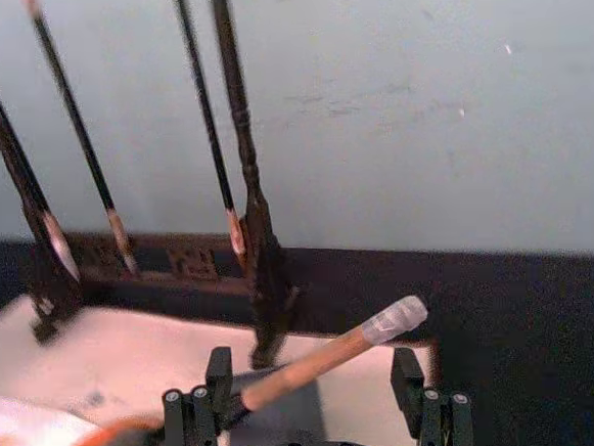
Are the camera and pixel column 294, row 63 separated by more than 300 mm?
yep
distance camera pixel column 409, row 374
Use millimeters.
147 mm
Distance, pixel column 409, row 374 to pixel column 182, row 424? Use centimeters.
8 cm
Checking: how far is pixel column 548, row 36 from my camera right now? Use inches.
13 in
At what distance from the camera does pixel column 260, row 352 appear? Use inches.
13 in
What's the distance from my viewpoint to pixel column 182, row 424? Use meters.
0.12 m
